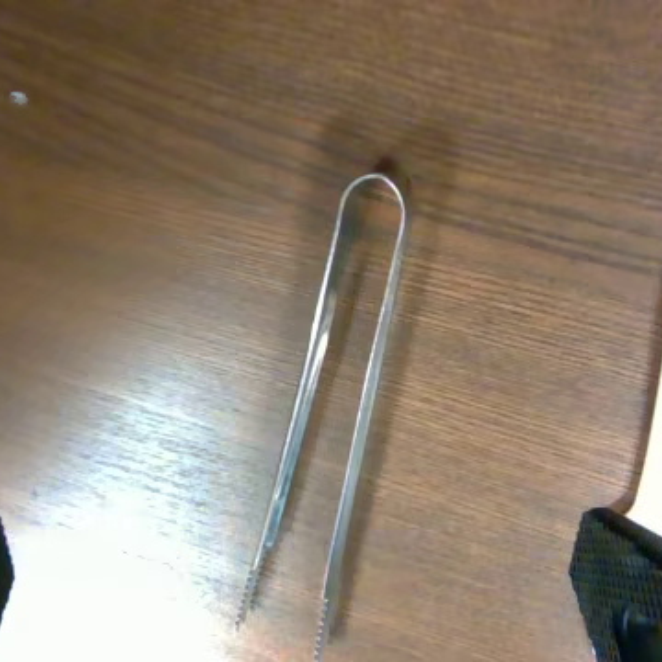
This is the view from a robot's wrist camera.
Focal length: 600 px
Input: In this picture, the slim shiny metal utensil @ (333, 274) is left of the gripper or right?
Output: Right
Input: How far in front of the tool tip does the slim shiny metal utensil @ (333, 274) sit along the tool axis, ignoring sideways offset, in cm?
Output: 13.4 cm
